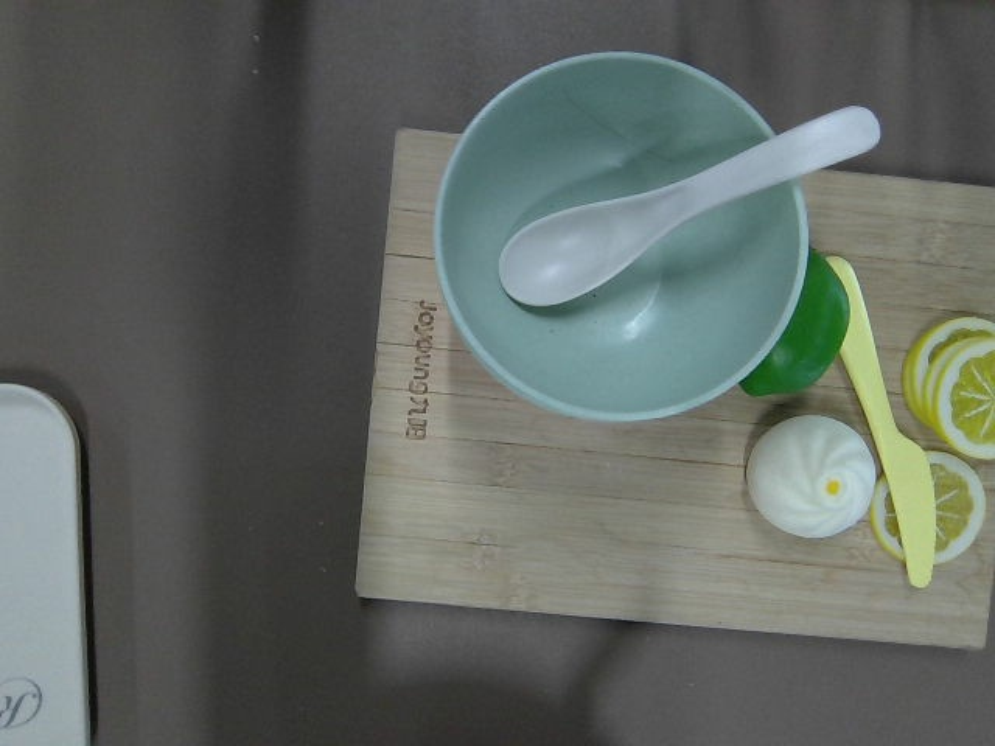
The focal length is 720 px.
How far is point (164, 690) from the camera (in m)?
0.384
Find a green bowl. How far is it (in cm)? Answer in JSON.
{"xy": [607, 125], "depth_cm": 29.4}
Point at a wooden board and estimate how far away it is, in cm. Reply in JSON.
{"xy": [506, 504], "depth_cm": 36.5}
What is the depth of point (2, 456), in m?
0.376
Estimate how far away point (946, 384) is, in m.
0.353
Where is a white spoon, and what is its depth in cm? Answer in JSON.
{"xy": [568, 252], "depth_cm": 29.9}
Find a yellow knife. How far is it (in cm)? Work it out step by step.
Location: (904, 459)
Edge pixels: (837, 257), (932, 566)
Size in the image = √((932 - 837)² + (566 - 257)²) = 323 px
True size ≈ 16.6 cm
Distance = focal length × true size / size in the image = 720 × 16.6 / 323 = 37.0 cm
